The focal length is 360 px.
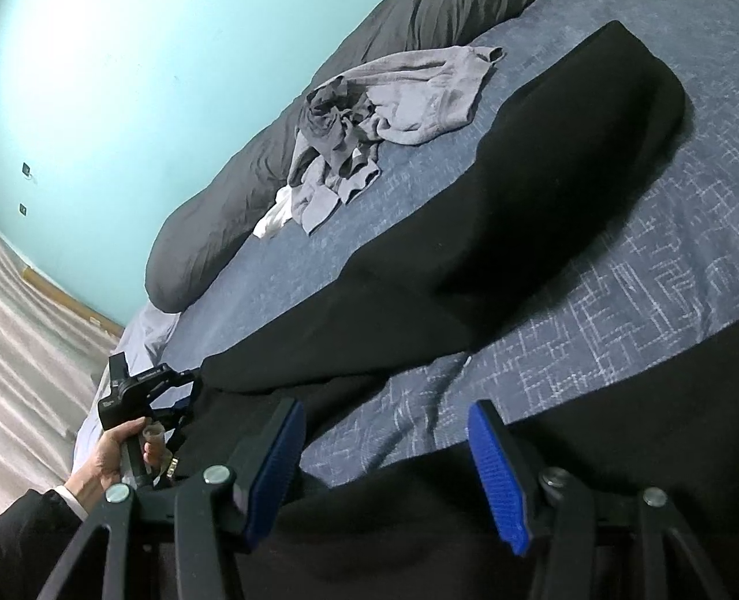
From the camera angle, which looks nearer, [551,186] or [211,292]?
[551,186]

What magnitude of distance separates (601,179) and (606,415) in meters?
0.127

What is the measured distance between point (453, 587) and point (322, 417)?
16.0 centimetres

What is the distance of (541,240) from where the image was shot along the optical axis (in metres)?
0.171

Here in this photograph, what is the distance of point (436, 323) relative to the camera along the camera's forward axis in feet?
0.655

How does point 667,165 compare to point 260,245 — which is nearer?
point 667,165

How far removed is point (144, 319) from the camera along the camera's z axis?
48.44 inches

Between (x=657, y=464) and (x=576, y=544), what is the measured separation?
72 millimetres

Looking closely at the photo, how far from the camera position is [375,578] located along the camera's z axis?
119 millimetres

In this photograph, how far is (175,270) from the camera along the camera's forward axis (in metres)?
1.028

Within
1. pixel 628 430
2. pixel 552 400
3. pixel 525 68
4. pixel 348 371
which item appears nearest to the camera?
pixel 628 430

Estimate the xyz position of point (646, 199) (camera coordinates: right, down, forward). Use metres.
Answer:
(0.151, -0.058, 0.145)

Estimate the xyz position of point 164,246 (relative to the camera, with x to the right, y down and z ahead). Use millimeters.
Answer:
(-693, -186, 1049)

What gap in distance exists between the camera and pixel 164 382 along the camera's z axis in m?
0.415

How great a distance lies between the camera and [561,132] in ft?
0.497

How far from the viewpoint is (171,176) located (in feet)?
3.767

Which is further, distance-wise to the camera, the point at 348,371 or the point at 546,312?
the point at 348,371

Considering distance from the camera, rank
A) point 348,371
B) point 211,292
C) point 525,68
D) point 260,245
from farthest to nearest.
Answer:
point 211,292 > point 260,245 > point 525,68 > point 348,371

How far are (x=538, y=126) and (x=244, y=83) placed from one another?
108.5cm

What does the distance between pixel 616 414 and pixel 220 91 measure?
4.086 ft

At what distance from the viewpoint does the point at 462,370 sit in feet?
0.594

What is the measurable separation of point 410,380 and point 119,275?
1842 millimetres

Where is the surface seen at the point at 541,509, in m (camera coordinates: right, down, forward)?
(0.038, 0.047, 0.063)
